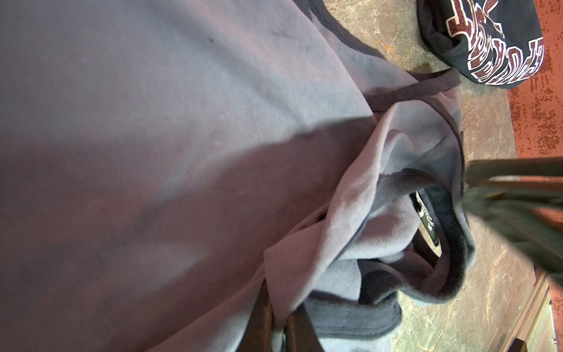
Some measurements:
For this image, determine the depth of pixel 279,172.
A) 9.6 inches
B) 5.0 inches
Answer: B
What's the as-the-crow-flies distance from pixel 99,215 to pixel 102,294?
A) 1.3 inches
B) 2.7 inches
Answer: A
I'd like to know the distance between pixel 154,136 and pixel 279,172.
A) 4.2 inches
B) 2.8 inches
C) 1.9 inches
Answer: B
